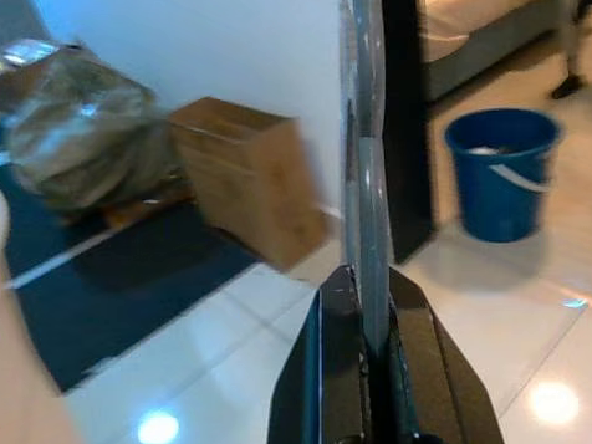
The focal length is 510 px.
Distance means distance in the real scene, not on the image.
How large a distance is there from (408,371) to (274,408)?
1.9cm

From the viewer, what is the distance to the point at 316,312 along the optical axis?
8.2 cm

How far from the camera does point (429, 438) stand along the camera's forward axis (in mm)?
63

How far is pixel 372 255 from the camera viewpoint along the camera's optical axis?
0.255ft

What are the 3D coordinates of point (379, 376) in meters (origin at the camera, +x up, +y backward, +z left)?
(-0.023, -0.076, -0.013)

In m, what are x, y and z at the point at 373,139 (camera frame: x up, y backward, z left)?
(0.013, -0.082, -0.013)

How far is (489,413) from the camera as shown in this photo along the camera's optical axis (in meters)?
0.067

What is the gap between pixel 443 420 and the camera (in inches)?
2.54

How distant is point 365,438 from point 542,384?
3.278ft

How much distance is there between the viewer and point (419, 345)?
0.075 metres

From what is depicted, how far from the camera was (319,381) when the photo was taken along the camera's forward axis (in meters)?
0.070

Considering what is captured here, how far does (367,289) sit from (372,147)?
23mm

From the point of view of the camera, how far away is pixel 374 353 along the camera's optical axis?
0.252 ft
